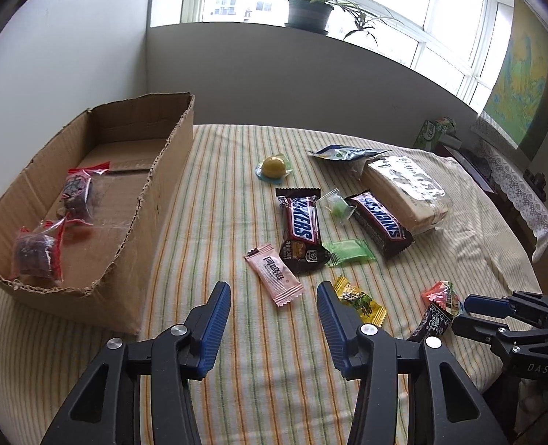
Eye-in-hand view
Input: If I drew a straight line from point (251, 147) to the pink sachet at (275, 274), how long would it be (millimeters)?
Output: 180
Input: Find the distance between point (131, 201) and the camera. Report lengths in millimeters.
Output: 178
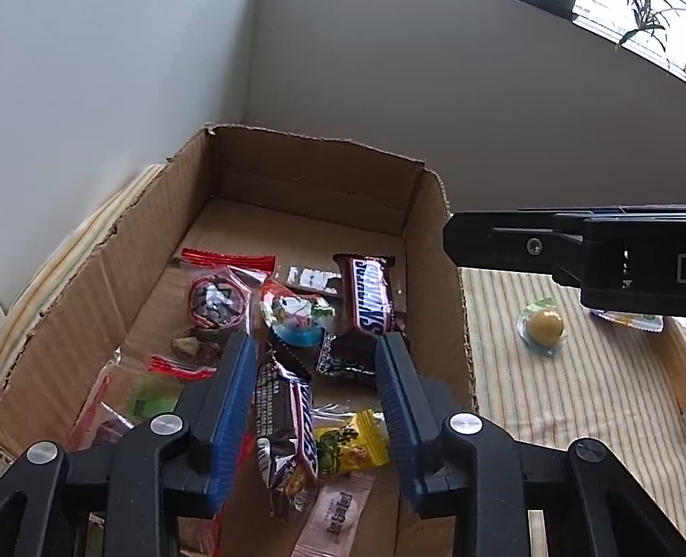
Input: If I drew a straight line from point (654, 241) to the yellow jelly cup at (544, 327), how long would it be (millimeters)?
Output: 213
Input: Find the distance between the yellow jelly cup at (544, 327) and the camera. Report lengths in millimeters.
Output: 262
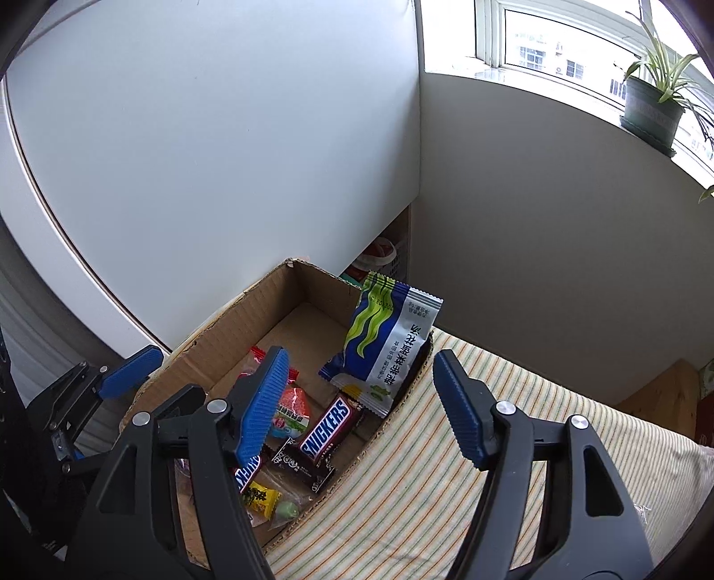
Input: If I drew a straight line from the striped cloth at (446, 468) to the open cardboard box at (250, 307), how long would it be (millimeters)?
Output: 229
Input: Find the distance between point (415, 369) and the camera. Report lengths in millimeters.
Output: 200
